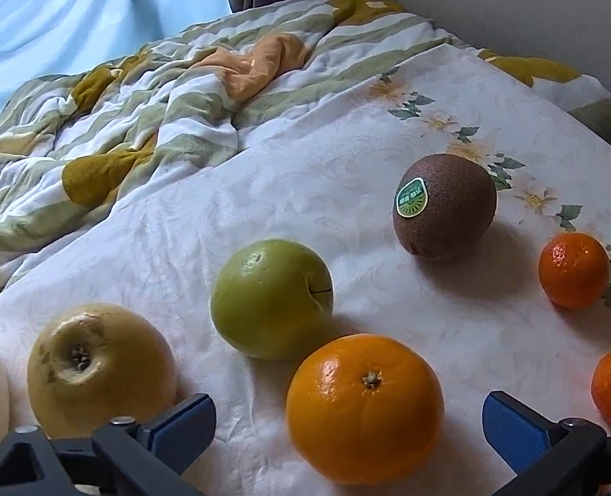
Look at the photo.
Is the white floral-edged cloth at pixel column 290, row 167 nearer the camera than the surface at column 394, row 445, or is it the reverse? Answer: surface at column 394, row 445
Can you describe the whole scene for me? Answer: Several fruits sit on a white cloth with printed flowers, including a large orange, a green apple-like fruit, a brown kiwi with a green sticker, a yellowish-brown round fruit and small orange citrus at the right. Behind them is a rumpled striped fabric in white, green and mustard. The two dark fingers of a gripper reach in from the bottom, one on each side of the large orange.
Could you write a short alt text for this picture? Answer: A gripper reaches over assorted fruit laid out on a white flower-patterned cloth.
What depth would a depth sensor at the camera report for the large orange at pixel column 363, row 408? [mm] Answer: 134
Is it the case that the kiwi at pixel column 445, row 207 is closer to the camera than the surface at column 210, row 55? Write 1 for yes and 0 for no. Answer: 1
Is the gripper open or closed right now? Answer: It's open.
